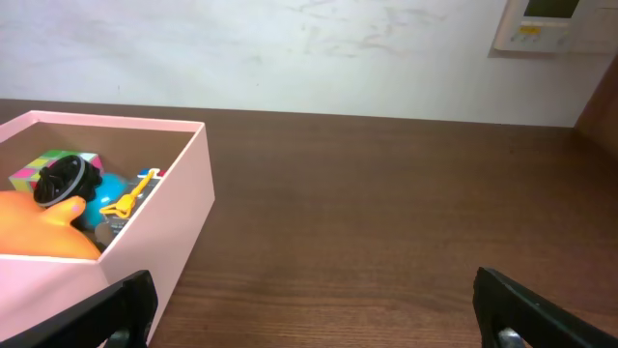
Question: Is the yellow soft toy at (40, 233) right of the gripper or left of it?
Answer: left

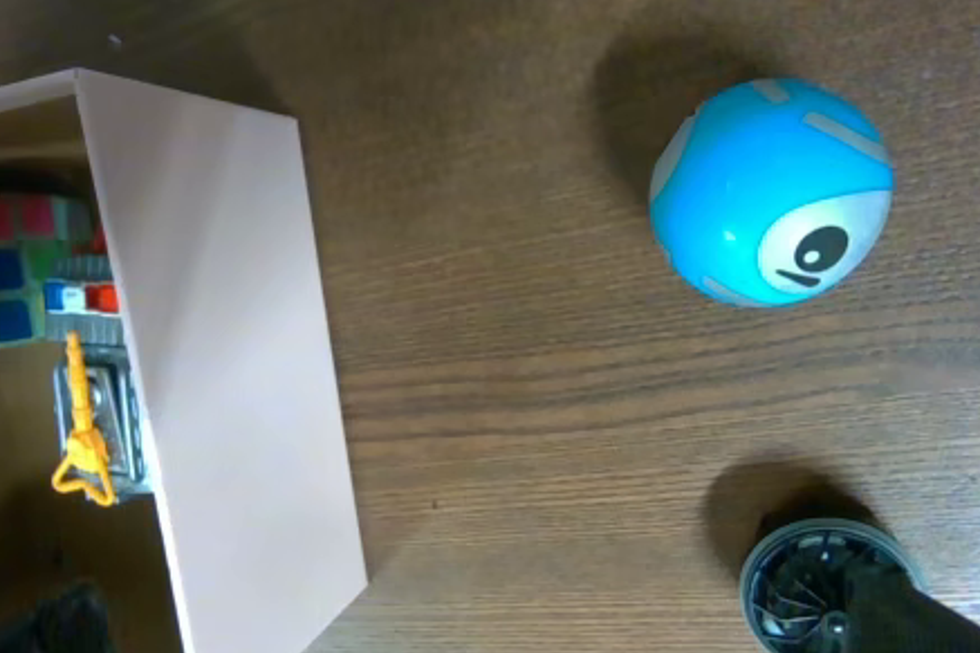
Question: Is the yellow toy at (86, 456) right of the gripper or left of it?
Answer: left

